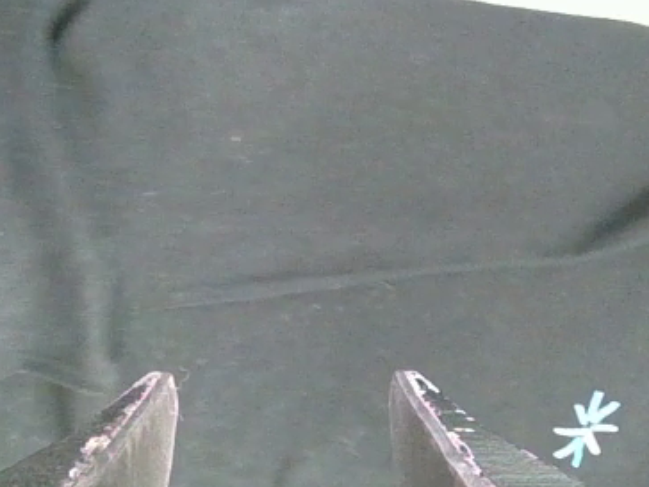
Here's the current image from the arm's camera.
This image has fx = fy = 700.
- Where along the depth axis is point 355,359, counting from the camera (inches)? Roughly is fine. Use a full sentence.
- From the lens, point 355,359 is about 14in away.
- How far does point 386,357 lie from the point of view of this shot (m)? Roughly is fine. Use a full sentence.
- In camera coordinates, point 386,357 has a depth of 0.35m.
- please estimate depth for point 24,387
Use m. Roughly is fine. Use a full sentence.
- Relative to the camera, point 24,387 sits at a depth of 0.27m.
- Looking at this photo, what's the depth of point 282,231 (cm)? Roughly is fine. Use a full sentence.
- Point 282,231 is at a depth of 30cm.
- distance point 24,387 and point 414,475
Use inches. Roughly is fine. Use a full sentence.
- The 3D distance between point 24,387 and point 414,475 comes to 8in.
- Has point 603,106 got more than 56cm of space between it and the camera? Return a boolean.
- false
